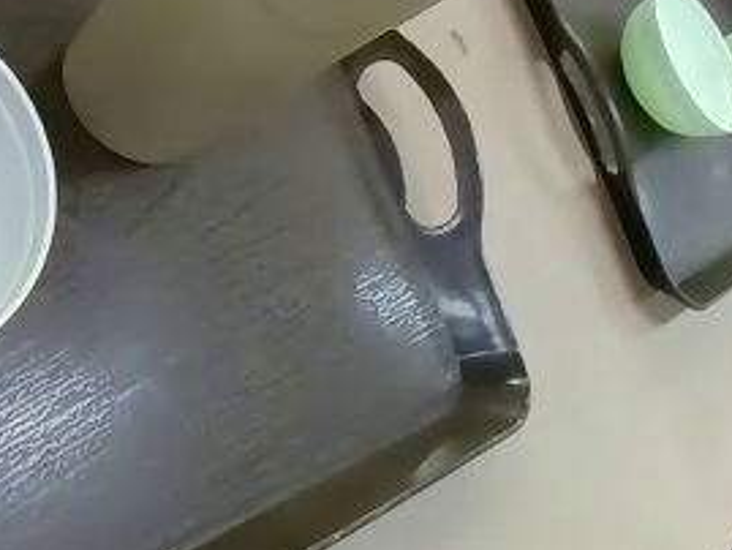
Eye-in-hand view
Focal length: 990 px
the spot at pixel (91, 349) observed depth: 35.4 centimeters
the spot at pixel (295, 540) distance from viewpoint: 40.2 centimeters
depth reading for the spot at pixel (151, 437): 36.4 centimeters
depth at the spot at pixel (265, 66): 33.7 centimeters
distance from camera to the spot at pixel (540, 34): 69.4 centimeters
